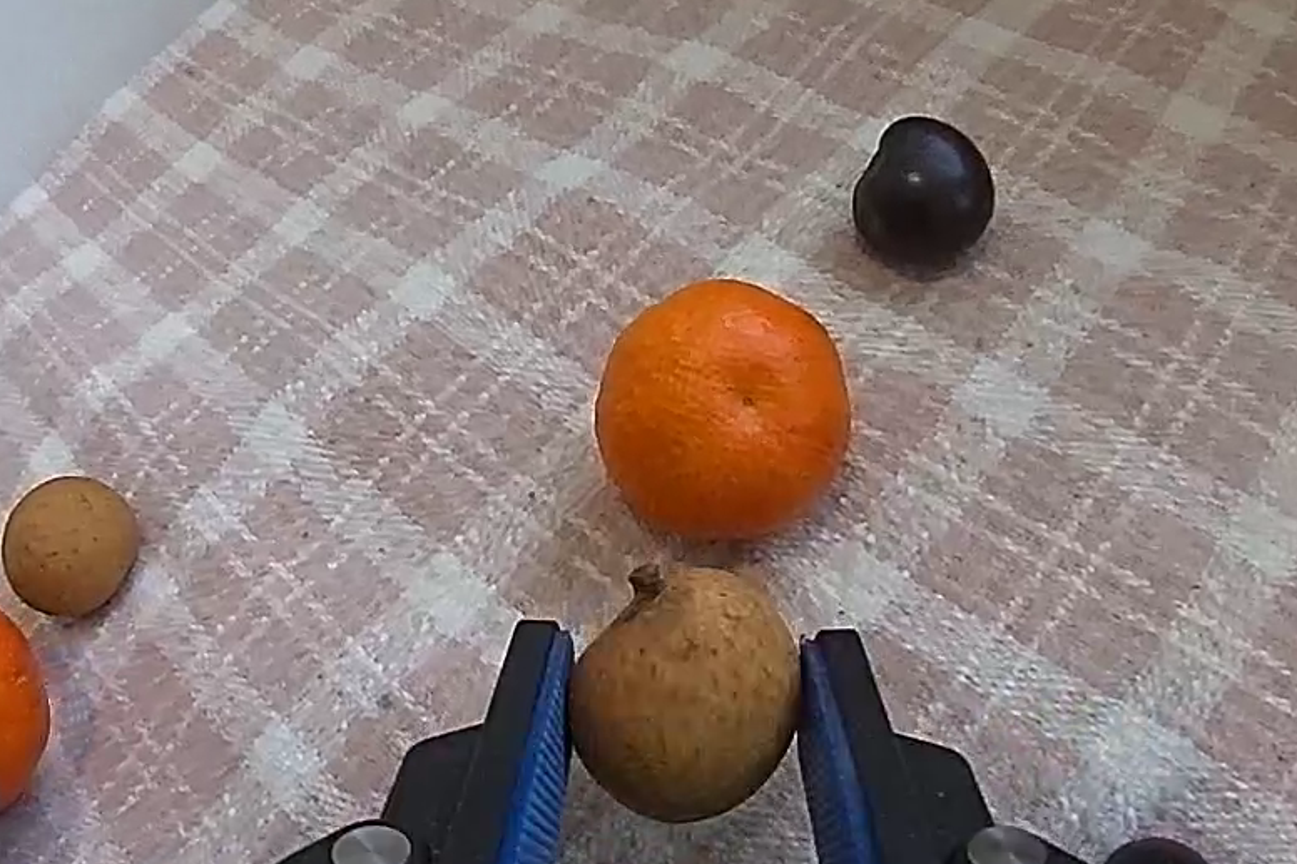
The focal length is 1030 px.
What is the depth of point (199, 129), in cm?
24.9
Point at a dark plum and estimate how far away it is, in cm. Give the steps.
Position in the image: (923, 196)
Edges: (888, 265), (961, 132)
Size in the image = √((961 − 888)² + (265 − 132)²) = 152 px
Physical size ≈ 2.6 cm
Depth = focal length × physical size ÷ size in the image = 1030 × 2.6 ÷ 152 = 17.6 cm
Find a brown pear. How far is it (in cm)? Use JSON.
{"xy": [689, 717], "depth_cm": 10.8}
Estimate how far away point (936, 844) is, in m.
0.081
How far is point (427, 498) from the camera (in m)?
0.170
